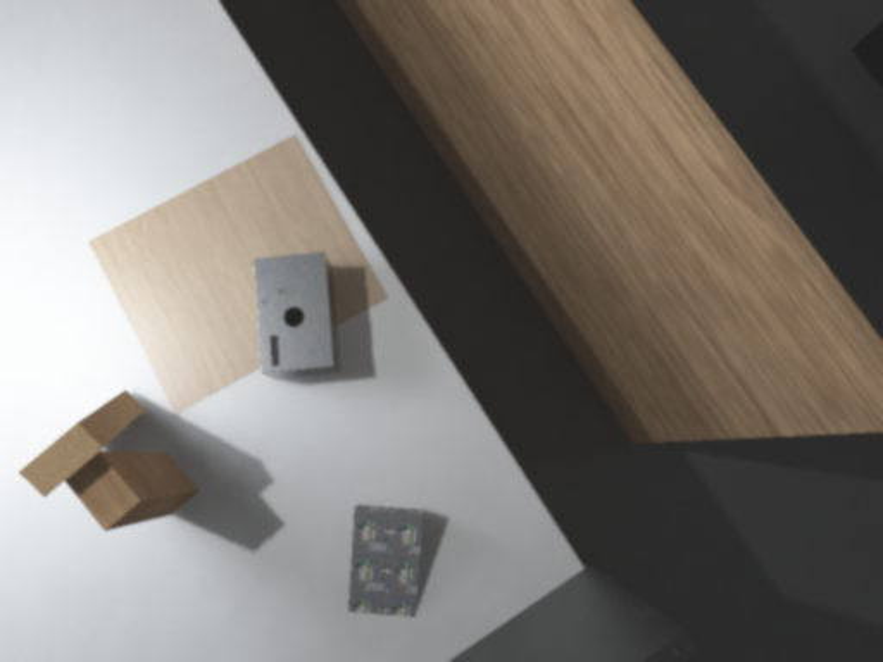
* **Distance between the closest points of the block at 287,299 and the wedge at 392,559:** 18.9 cm
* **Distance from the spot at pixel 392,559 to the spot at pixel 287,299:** 38.1 cm
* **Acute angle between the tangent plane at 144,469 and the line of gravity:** 0 degrees
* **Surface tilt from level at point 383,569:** 20 degrees
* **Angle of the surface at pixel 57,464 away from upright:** 72 degrees
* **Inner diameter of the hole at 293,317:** 2.9 cm
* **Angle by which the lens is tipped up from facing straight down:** 10 degrees
